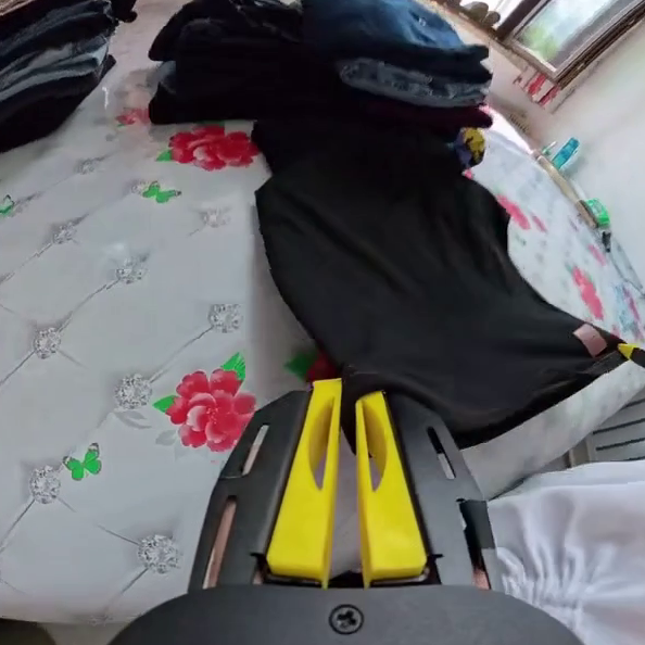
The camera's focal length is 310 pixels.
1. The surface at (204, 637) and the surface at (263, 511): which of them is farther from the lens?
surface at (263, 511)
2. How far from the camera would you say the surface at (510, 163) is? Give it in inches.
37.6
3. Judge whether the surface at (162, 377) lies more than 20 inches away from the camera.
No
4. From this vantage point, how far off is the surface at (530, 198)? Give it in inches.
33.3
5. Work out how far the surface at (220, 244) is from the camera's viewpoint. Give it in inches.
13.5
